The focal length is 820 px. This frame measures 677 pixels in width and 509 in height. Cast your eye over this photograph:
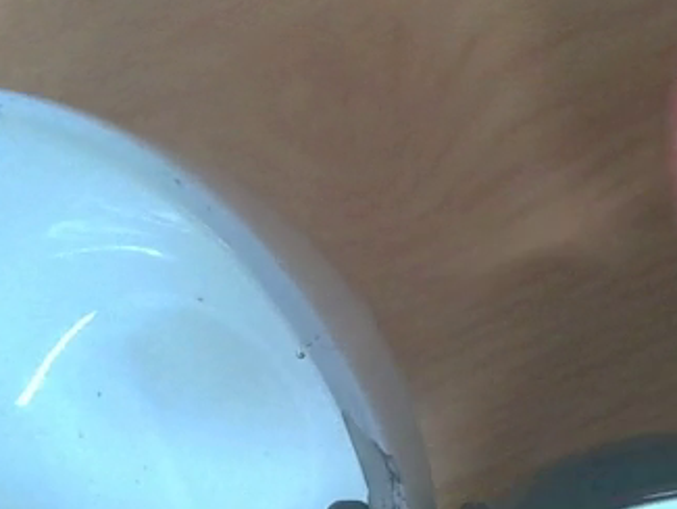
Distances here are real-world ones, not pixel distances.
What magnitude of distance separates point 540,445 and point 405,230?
0.056 m

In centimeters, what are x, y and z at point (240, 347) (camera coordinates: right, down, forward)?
(-1.7, 1.6, 14.8)

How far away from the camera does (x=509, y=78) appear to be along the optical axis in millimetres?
173

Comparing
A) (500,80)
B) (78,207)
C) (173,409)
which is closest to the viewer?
(78,207)

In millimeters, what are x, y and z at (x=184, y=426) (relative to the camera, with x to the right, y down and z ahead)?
(-28, 32, 154)

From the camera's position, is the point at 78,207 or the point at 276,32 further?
the point at 276,32

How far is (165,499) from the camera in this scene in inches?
6.15

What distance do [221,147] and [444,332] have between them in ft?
0.210

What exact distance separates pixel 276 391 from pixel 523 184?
7.0 centimetres

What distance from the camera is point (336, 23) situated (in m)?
0.179

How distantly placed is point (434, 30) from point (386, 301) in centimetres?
6.0

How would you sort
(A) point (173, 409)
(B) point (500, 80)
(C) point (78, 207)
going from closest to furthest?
1. (C) point (78, 207)
2. (A) point (173, 409)
3. (B) point (500, 80)

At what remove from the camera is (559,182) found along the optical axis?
173mm

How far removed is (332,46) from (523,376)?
0.083 m

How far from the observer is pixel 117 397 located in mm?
154

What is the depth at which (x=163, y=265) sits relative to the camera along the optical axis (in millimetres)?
140

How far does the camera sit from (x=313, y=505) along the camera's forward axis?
0.148m

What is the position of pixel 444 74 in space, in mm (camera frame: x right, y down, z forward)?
(23, -39, 176)

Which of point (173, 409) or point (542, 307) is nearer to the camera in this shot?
point (173, 409)

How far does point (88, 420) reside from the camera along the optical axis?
156mm

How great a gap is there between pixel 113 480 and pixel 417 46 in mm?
107

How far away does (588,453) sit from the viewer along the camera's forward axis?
0.175 metres
